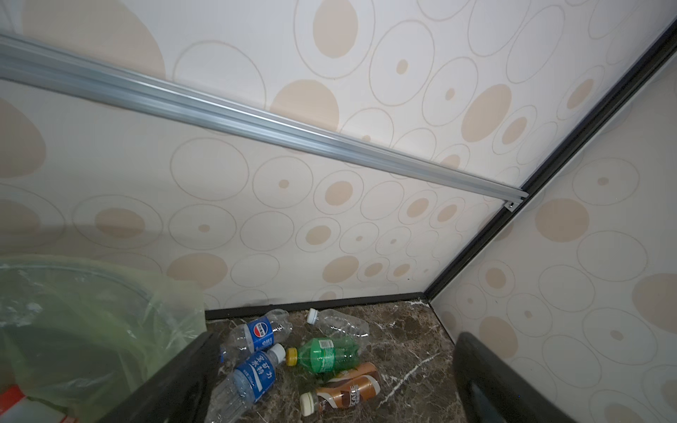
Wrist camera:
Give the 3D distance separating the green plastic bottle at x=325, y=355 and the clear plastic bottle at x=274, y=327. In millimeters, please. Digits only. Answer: 119
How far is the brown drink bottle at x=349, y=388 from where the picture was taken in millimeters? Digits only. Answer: 465
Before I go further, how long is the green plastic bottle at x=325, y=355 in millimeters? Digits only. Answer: 158
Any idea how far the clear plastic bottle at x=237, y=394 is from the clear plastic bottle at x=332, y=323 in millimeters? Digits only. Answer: 251
